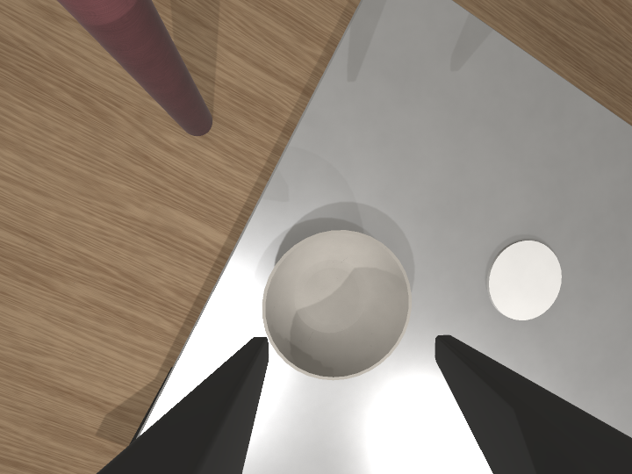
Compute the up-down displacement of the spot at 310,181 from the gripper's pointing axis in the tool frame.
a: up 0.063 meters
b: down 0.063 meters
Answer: a: up 0.063 meters
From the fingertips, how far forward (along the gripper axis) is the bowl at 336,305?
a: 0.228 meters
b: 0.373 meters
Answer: a: 0.228 meters
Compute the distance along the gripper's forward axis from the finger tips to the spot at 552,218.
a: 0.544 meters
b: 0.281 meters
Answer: b: 0.281 meters
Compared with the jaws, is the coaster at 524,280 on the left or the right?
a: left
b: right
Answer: b: right
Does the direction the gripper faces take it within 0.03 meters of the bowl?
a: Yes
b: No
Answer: b: No
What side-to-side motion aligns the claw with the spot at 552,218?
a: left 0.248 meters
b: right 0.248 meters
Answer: b: right 0.248 meters
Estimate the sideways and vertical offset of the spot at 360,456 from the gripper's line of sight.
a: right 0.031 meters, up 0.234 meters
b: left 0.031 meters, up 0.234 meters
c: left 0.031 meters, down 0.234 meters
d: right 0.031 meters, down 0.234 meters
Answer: d: right 0.031 meters, down 0.234 meters
